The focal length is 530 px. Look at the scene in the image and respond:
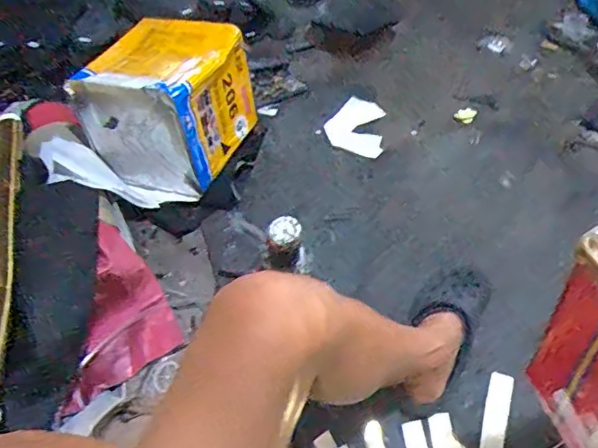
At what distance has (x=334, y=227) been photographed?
1077 millimetres

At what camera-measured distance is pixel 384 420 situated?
30.65 inches

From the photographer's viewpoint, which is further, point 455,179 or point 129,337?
point 455,179

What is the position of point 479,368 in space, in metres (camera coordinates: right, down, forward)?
(0.271, 0.218, 0.797)

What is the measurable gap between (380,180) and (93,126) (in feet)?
1.85

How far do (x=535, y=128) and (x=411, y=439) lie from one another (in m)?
0.75

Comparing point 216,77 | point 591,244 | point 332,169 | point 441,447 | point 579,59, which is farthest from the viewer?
point 579,59

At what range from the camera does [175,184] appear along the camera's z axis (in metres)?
1.02

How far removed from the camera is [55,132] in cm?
96.0

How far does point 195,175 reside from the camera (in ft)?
3.30

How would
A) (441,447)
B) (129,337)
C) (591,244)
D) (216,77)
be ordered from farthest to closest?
(216,77) > (129,337) > (441,447) > (591,244)

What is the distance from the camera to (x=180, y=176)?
1.01m

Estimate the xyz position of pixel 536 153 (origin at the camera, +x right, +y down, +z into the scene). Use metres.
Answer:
(0.519, -0.155, 1.154)

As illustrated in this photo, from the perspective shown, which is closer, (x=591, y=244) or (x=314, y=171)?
(x=591, y=244)

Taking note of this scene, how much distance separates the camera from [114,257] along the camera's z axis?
2.952 feet

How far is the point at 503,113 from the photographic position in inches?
46.64

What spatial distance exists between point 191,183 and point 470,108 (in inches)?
25.03

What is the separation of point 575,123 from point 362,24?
515 millimetres

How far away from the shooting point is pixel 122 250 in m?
0.92

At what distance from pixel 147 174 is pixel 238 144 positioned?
7.42 inches

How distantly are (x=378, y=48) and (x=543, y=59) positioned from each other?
42.6 cm

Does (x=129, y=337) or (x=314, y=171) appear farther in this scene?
(x=314, y=171)

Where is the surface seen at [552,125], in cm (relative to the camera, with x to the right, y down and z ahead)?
(55.8, -21.7, 116.6)
